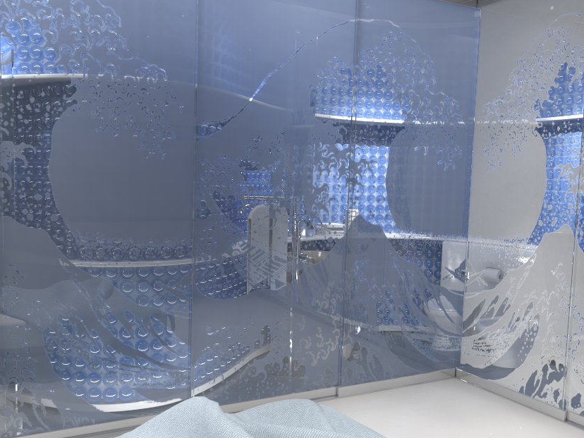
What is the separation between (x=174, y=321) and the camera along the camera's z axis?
11.7ft

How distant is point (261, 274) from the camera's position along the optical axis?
12.5 feet

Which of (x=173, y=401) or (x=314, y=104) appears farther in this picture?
(x=314, y=104)

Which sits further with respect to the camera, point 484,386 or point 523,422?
point 484,386

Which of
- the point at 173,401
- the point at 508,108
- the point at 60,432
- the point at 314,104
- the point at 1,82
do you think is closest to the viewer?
the point at 1,82

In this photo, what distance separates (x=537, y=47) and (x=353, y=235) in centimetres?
167

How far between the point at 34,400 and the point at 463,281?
3.00 m

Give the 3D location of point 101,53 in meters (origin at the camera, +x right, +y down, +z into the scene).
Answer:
(-0.99, -0.86, 3.27)

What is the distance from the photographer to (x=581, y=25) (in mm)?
3760

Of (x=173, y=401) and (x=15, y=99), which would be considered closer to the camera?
(x=15, y=99)

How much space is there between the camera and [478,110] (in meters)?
4.46

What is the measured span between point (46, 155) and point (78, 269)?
611 mm

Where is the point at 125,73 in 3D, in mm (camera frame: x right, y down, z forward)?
(-885, -777, 3342)

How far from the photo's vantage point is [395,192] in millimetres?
4240

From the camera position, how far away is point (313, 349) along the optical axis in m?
4.04

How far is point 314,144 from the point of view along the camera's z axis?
3.93 meters

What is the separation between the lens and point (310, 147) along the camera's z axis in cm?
391

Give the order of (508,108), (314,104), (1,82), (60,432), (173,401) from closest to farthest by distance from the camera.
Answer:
1. (1,82)
2. (60,432)
3. (173,401)
4. (314,104)
5. (508,108)

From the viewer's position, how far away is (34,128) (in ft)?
10.3

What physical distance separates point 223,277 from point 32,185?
3.85ft

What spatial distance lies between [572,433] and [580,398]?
0.73 ft

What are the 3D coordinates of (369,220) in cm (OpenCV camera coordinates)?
(52, 1, 416)

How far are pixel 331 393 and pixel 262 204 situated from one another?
1.37 meters
